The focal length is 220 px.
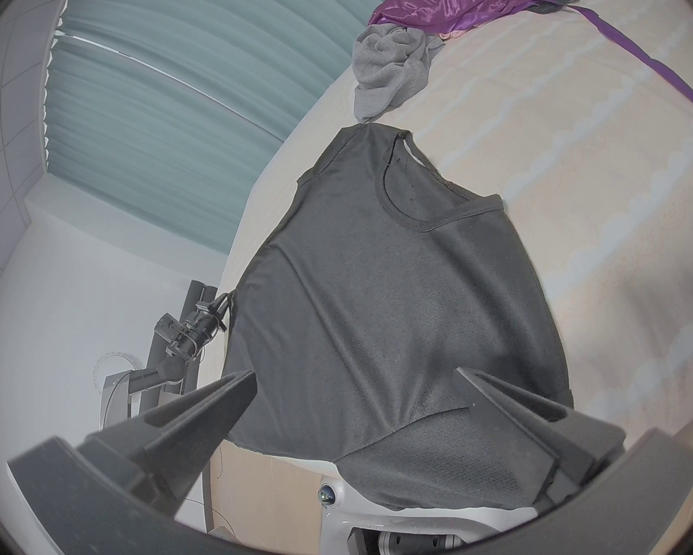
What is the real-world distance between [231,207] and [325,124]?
177.4 cm

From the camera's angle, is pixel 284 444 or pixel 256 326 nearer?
pixel 284 444

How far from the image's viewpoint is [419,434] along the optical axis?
0.122 metres

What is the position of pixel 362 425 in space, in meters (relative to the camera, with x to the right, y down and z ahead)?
(0.013, 0.121, 0.157)

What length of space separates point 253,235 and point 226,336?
34.5 centimetres

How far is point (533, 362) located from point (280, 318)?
31.7cm

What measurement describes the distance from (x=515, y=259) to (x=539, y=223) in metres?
0.034

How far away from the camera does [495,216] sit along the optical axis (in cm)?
13.1

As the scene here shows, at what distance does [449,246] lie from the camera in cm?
15.5

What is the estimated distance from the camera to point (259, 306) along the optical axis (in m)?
0.414

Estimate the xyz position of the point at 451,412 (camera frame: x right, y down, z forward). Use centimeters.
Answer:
(6.5, 8.5, 11.4)

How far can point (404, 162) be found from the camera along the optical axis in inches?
8.96

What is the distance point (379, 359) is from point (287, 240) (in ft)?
1.052

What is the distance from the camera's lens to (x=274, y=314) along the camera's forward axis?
0.349m

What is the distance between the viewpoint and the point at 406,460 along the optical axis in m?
0.119

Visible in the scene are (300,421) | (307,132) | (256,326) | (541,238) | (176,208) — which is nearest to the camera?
(541,238)

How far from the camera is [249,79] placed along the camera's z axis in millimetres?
1030

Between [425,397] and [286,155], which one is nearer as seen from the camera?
[425,397]

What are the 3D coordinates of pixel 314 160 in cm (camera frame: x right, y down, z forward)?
(-8.2, -29.8, 50.3)

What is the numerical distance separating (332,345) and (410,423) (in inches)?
4.38

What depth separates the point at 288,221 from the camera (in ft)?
1.504

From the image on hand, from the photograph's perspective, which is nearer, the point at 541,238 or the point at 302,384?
the point at 541,238

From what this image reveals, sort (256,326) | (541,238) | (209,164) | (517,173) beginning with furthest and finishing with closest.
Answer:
1. (209,164)
2. (256,326)
3. (517,173)
4. (541,238)
